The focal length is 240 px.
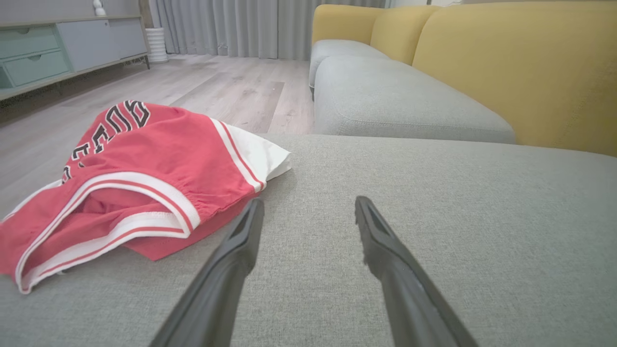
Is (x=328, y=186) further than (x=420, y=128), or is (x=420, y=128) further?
(x=420, y=128)

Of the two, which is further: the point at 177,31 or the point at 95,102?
the point at 177,31

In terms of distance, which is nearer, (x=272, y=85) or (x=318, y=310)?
(x=318, y=310)

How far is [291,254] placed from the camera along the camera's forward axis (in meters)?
0.22

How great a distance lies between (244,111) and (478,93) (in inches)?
51.34

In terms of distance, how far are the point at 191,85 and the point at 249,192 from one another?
7.352ft

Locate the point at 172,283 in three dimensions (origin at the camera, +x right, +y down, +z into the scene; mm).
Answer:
(-116, 84, 198)

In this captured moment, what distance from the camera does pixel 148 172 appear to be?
0.712 feet

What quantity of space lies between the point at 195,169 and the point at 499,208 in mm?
346

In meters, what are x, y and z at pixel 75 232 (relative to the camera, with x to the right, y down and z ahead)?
(-0.207, 0.043, 0.200)

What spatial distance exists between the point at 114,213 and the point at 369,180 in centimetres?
28.0

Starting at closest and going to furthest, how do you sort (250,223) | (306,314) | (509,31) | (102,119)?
(250,223) → (306,314) → (102,119) → (509,31)

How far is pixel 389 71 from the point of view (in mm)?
1096

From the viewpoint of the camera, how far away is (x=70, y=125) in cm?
130.5

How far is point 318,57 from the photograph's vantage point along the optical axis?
176.4 centimetres

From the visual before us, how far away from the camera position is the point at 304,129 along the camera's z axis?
4.595ft

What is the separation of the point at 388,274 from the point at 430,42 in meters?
1.62

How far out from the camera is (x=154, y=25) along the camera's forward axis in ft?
9.27

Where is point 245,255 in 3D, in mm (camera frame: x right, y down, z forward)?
(-22, 24, 81)

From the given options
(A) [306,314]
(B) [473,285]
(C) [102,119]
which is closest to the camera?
(A) [306,314]

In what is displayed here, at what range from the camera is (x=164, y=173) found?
0.720 feet

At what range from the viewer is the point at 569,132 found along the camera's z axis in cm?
59.6

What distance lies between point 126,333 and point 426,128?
2.379 feet
